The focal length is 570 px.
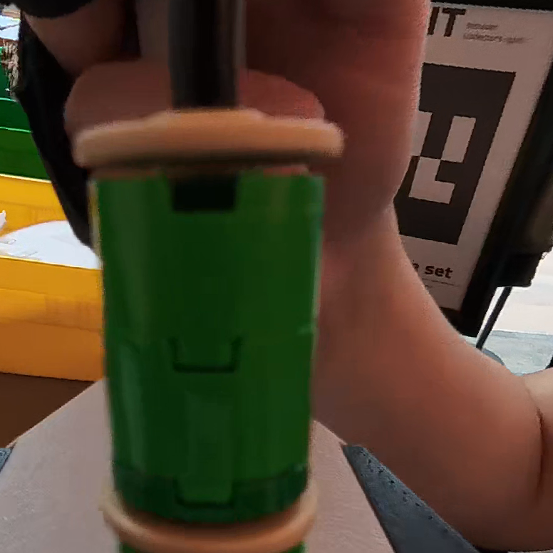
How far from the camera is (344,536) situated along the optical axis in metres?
0.08

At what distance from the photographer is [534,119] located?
569 millimetres

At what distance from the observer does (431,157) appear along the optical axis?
0.60 meters

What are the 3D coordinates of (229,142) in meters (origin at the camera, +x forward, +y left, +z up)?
(0.039, 0.003, 0.008)

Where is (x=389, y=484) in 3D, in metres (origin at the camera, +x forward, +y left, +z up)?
(0.087, -0.017, -0.033)

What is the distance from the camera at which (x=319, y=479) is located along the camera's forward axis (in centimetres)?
8.6

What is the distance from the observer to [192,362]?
0.126 ft

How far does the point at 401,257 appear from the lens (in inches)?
8.86

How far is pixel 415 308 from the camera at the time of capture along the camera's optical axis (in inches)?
9.87

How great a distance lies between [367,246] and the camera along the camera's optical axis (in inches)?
7.53

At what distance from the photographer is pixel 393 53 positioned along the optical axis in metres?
0.14
